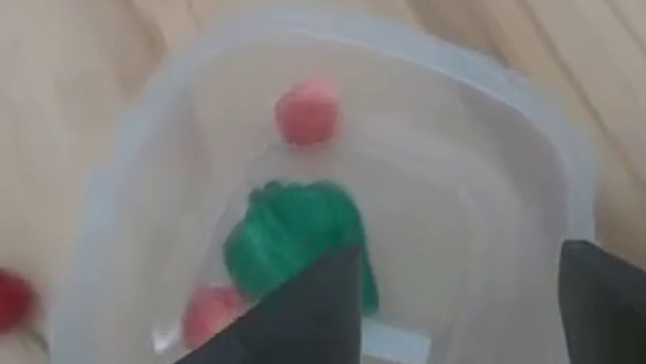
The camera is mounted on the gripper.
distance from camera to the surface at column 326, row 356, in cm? 7.9 cm
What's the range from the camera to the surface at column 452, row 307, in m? 0.266 m
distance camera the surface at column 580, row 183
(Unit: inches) 11.1 in
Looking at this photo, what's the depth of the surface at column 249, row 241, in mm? 227 mm
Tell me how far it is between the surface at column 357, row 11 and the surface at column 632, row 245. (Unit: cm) 16.0 cm
